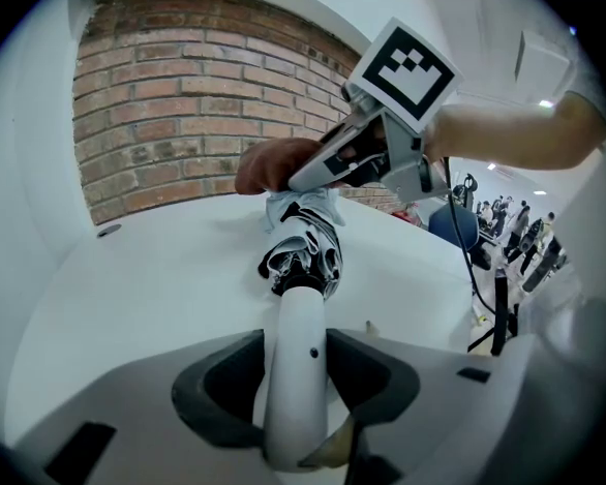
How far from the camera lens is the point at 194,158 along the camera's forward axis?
1.204 ft

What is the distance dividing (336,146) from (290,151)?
0.187 ft

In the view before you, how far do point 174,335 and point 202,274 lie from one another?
8.1 centimetres

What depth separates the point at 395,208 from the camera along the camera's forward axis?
1540mm

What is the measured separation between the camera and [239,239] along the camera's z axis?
24.3cm

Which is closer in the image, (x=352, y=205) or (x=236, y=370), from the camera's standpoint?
(x=236, y=370)

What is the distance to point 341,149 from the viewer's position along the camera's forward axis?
0.439 feet

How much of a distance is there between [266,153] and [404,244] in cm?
30.2

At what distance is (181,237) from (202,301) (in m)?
0.162

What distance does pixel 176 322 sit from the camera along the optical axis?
4.29 inches

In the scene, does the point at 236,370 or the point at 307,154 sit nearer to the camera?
the point at 236,370

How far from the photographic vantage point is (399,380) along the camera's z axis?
0.134ft

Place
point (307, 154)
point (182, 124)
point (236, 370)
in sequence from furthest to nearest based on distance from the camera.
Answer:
point (182, 124) > point (307, 154) > point (236, 370)

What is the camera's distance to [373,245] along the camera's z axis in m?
0.273

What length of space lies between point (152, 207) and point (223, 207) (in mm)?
231

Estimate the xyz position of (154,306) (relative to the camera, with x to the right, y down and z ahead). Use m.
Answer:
(-0.153, 0.064, 0.115)

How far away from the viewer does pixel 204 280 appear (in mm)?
159

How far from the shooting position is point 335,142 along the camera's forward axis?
0.131 metres

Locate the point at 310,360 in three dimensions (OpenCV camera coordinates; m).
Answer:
(0.005, 0.065, 0.074)

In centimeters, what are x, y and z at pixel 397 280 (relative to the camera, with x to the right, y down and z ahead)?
(13.0, 5.1, 19.5)

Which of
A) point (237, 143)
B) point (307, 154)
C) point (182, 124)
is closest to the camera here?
point (307, 154)

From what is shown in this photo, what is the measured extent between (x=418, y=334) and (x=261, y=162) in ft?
0.829

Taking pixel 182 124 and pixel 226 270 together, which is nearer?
pixel 226 270
